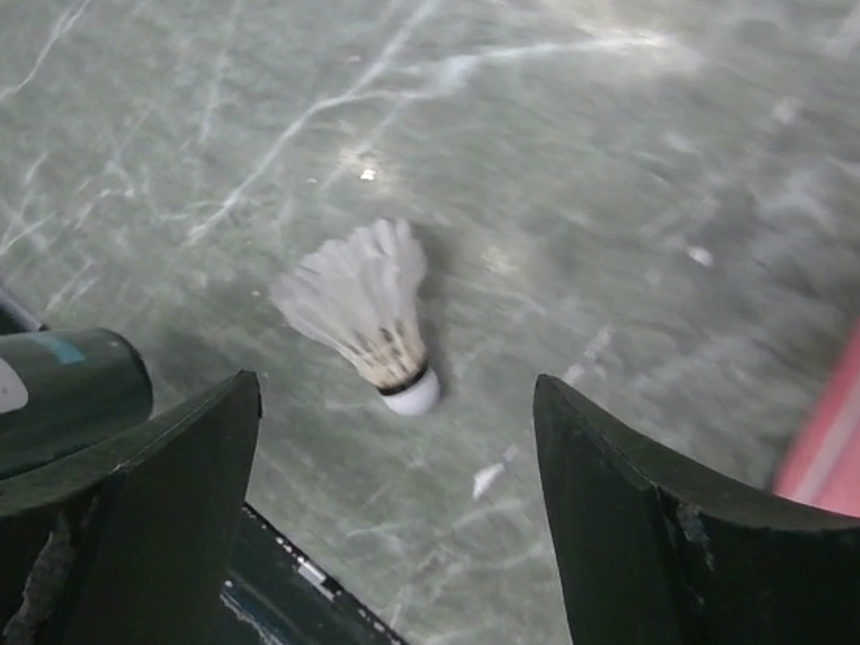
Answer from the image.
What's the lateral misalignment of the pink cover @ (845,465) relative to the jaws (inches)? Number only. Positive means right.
5.9

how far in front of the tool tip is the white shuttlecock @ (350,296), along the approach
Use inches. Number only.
3.6

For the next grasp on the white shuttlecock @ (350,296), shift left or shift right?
left

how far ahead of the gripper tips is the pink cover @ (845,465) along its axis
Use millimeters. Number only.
11

